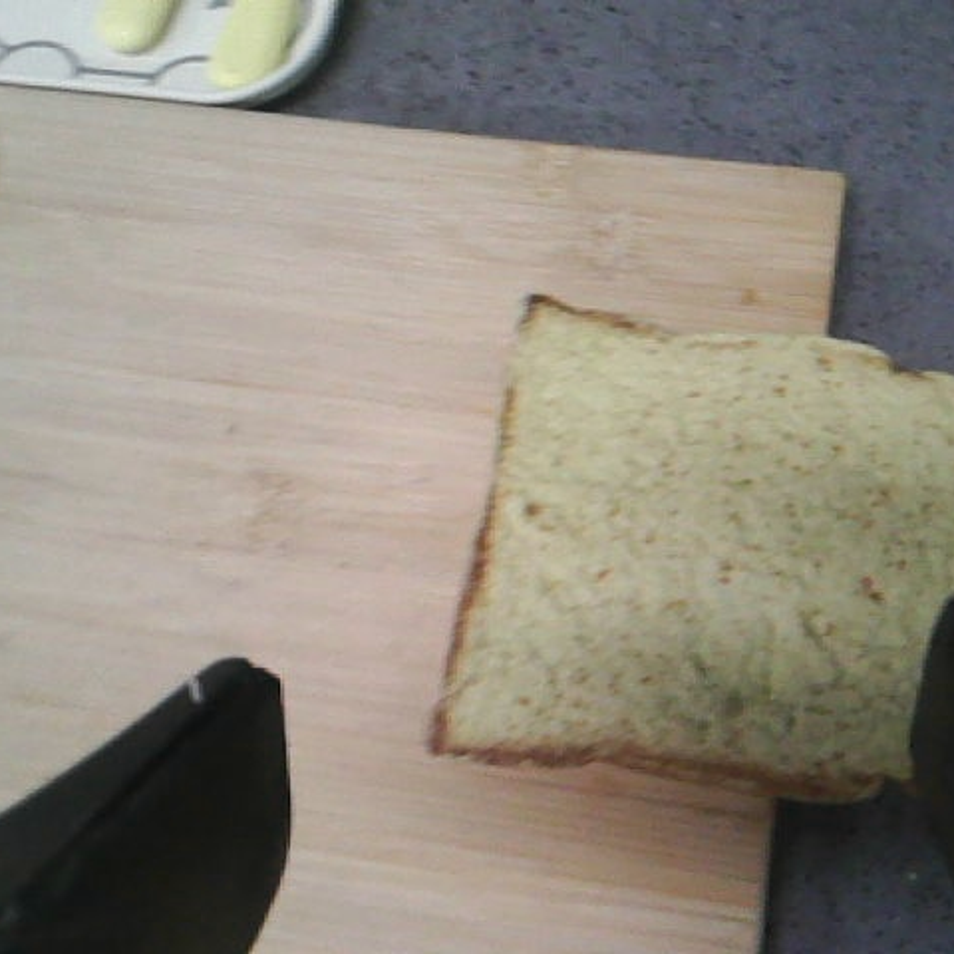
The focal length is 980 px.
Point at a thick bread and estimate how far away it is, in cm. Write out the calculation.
Location: (730, 535)
Edges: (732, 777), (794, 336)
Span in the image = √((794 − 732)² + (777 − 336)²) = 445 px
True span ≈ 11.2 cm
Distance = focal length × true span ÷ span in the image = 980 × 11.2 ÷ 445 = 24.7 cm
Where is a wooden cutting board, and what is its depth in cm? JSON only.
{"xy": [231, 326], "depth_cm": 28.5}
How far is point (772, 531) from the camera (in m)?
0.245
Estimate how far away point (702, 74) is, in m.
0.317
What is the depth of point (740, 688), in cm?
23.3
